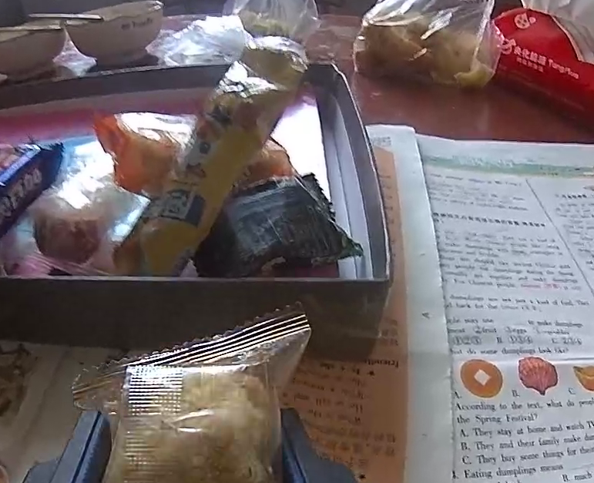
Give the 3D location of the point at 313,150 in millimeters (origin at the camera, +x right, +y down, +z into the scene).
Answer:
(10, -52, 272)

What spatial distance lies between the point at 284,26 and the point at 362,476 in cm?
47.3

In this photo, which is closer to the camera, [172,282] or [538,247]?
[172,282]

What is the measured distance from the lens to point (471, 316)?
0.195 metres

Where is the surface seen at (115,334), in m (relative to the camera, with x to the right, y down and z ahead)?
(-0.068, 0.035, 0.166)

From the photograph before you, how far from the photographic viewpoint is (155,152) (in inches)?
6.93

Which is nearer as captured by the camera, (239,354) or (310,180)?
(239,354)

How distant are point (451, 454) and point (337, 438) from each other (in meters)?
0.041

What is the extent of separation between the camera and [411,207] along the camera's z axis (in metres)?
0.252

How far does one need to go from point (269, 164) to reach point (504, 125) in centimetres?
25.5

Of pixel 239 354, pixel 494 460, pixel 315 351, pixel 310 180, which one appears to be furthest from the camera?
pixel 310 180

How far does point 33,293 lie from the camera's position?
0.150 m

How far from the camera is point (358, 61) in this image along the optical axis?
1.471ft

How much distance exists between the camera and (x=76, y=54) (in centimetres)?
54.4

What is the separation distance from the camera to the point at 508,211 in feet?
0.864

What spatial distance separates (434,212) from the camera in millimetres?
254

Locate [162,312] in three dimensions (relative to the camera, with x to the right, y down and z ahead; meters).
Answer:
(-0.046, 0.024, 0.157)

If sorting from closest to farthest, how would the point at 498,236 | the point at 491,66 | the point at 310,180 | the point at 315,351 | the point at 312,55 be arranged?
the point at 315,351 → the point at 310,180 → the point at 498,236 → the point at 491,66 → the point at 312,55

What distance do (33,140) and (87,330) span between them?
209mm

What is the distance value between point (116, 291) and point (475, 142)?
0.913 ft

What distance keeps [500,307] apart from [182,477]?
0.163 metres

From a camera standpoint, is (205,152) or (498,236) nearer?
(205,152)

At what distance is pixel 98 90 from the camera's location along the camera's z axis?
331mm
